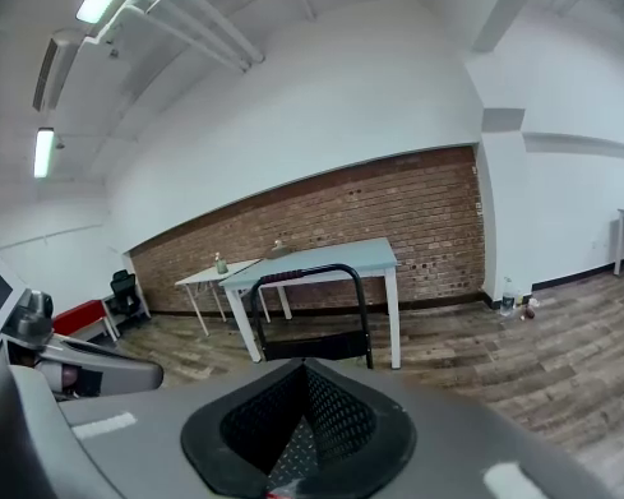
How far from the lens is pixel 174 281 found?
8.669ft

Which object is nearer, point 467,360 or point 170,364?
point 467,360

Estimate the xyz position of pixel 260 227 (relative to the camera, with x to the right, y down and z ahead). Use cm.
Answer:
(-53.8, -23.4, 198.3)

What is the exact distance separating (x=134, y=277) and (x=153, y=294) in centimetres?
54.7

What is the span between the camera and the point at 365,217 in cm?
166.1

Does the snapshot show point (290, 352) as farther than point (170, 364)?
No

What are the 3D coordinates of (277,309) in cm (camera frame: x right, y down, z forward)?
(-39.7, 69.1, 211.6)

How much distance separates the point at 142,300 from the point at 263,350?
3.789 meters

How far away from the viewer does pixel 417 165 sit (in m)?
1.444

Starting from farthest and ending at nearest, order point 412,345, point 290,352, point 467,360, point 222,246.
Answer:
point 222,246 > point 412,345 > point 467,360 > point 290,352

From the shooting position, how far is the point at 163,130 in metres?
1.967

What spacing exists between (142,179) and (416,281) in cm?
384.7

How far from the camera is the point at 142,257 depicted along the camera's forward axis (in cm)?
285.0

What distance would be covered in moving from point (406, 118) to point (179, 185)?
251.2 centimetres

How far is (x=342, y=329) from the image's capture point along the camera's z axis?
1634mm

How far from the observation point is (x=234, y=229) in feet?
6.836

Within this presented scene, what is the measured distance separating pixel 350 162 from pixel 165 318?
3.694 m

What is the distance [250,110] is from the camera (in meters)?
1.616

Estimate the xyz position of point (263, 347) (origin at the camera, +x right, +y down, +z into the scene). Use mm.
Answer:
(-226, 459, 810)

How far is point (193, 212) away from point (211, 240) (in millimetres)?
408

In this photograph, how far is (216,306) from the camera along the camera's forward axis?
243.0cm

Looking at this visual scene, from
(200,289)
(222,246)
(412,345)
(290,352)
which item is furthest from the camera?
(200,289)
